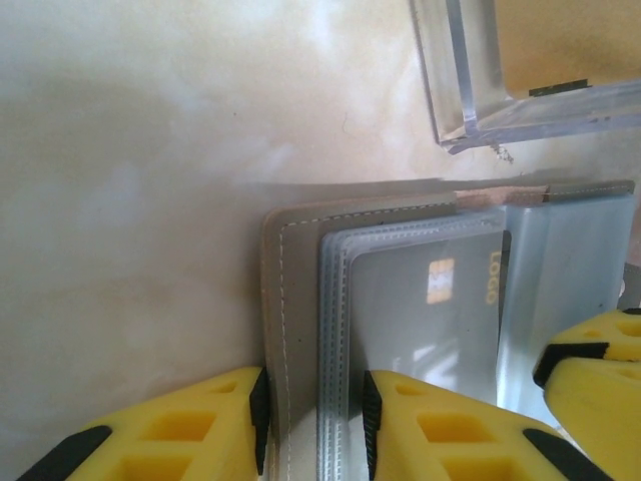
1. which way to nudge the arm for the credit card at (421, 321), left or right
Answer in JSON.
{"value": "right"}
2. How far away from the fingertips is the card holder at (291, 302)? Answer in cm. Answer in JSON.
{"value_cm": 2.4}
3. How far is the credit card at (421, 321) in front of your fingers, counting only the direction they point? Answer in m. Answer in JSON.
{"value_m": 0.012}
